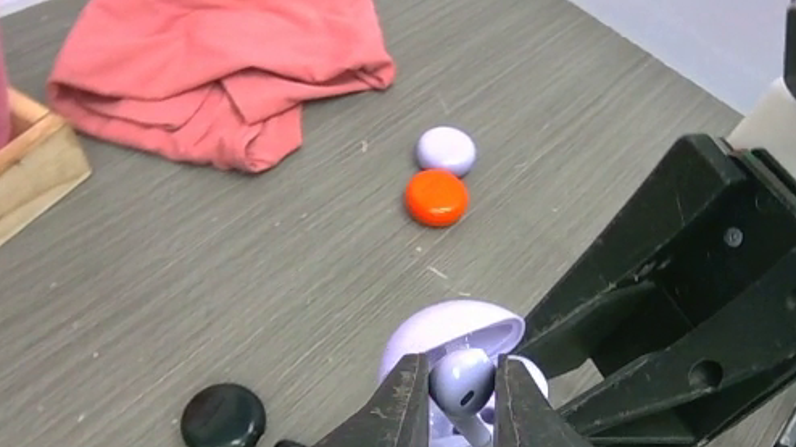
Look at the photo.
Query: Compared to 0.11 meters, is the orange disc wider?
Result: no
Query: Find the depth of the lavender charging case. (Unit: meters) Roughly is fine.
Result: 0.17 meters
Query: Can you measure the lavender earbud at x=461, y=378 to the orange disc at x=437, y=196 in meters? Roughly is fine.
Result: 0.36 meters
